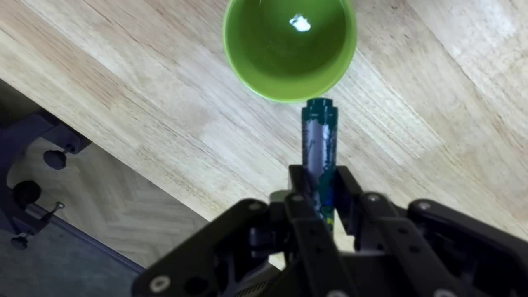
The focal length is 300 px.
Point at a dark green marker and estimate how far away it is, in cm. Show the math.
Position in the image: (319, 111)
Opposite edges: (302, 164), (335, 164)
Span in pixels = 335 - 302 = 33 px
True span ~ 1.7 cm
Depth = focal length * true span / span in pixels = 300 * 1.7 / 33 = 15.5 cm
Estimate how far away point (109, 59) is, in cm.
33.3
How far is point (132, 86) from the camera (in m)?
0.348
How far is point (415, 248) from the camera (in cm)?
8.9
